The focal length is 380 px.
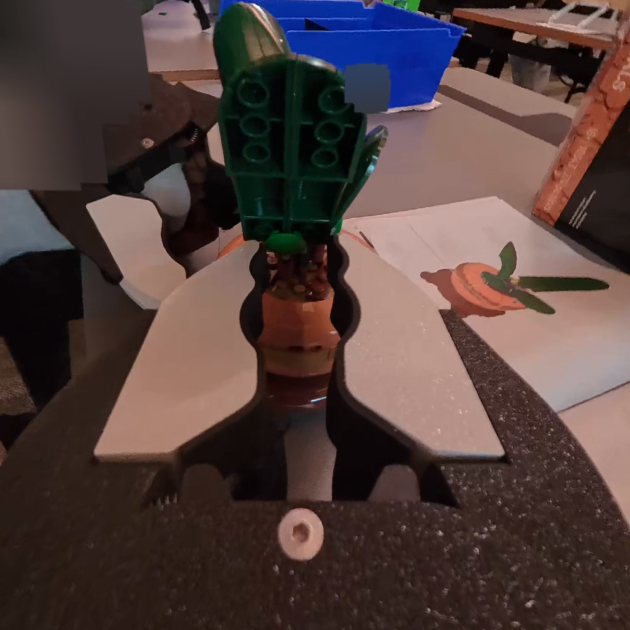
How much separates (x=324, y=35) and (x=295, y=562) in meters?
0.49

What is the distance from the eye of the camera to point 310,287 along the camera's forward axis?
0.480 feet

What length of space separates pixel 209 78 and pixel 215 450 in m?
0.66

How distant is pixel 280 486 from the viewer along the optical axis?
17.5 centimetres

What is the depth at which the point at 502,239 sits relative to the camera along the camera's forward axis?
0.32m

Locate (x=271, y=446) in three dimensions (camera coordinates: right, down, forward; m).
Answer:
(-0.021, 0.060, 0.186)

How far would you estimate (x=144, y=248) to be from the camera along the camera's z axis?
0.16 m

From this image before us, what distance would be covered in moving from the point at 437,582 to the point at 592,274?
31.7 centimetres

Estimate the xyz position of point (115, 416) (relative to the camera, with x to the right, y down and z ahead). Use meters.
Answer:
(-0.036, 0.018, 0.069)

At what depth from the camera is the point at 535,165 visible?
435 millimetres

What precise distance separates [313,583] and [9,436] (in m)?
0.33

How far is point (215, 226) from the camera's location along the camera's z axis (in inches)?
9.14

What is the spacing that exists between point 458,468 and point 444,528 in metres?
0.01

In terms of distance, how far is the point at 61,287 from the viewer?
0.30 meters

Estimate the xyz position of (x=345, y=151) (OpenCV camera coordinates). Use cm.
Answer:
(0.8, -4.4, 9.6)

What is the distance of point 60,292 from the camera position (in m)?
0.30

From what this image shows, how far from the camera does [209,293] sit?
0.319 feet
